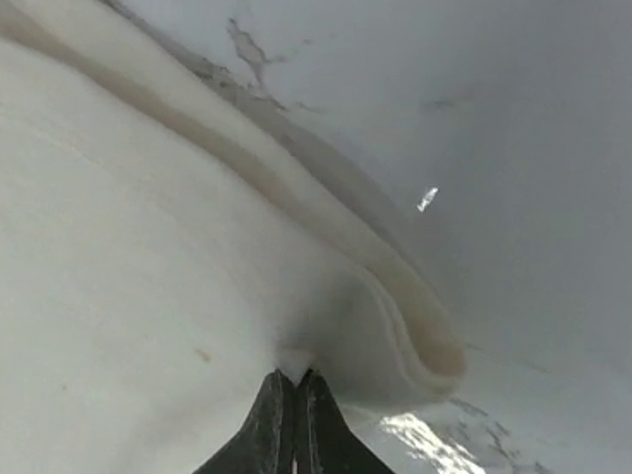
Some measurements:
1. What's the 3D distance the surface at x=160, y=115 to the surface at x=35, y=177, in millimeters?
About 44 mm
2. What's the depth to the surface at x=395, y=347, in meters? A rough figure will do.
About 0.14 m
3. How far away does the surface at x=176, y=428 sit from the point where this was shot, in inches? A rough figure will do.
About 7 in
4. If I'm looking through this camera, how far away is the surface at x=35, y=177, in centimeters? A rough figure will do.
About 17 cm
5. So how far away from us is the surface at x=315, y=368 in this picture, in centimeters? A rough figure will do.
About 15 cm
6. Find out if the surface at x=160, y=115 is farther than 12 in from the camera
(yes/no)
No
